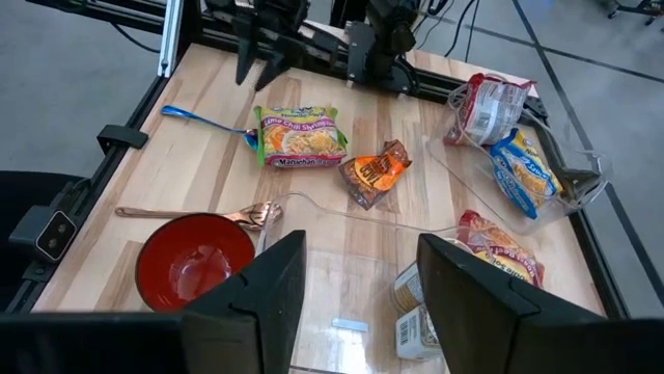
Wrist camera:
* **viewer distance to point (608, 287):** 19.9 in.
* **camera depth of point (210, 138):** 20.2 in.
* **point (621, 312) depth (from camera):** 19.1 in.
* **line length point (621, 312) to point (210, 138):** 25.9 in.
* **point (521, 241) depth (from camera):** 21.2 in.
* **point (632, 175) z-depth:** 88.4 in.
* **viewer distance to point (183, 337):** 1.4 in.
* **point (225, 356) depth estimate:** 1.8 in.
